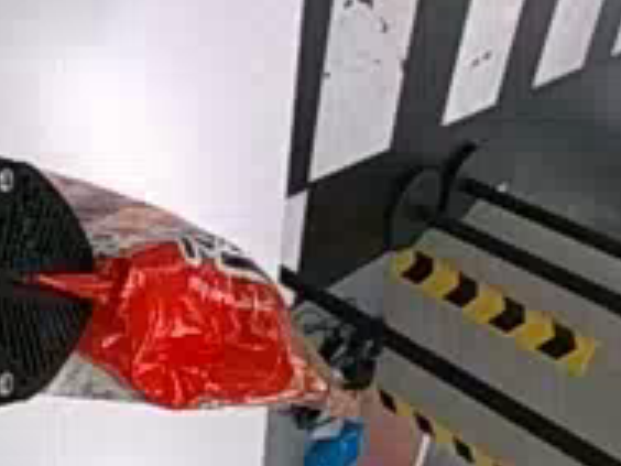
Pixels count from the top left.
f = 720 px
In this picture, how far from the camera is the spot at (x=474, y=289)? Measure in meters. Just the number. 2.517
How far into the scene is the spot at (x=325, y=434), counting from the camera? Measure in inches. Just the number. 111.0
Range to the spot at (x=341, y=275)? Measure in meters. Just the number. 2.459
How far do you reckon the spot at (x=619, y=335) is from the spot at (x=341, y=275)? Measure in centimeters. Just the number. 97.3
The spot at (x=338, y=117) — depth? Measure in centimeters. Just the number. 203.8
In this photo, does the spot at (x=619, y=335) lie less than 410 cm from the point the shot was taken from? yes
